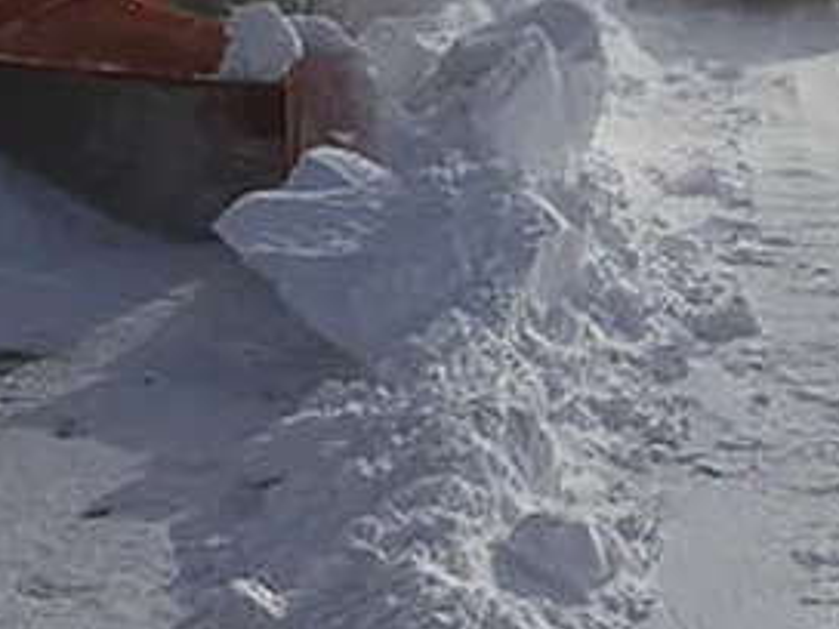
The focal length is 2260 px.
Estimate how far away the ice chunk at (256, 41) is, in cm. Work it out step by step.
Edges: (223, 46), (303, 46)
True size ≈ 26.0 cm
Apparent size = 303 - 223 = 80 px
Depth = focal length · true size / apparent size = 2260 · 26.0 / 80 = 734.5 cm
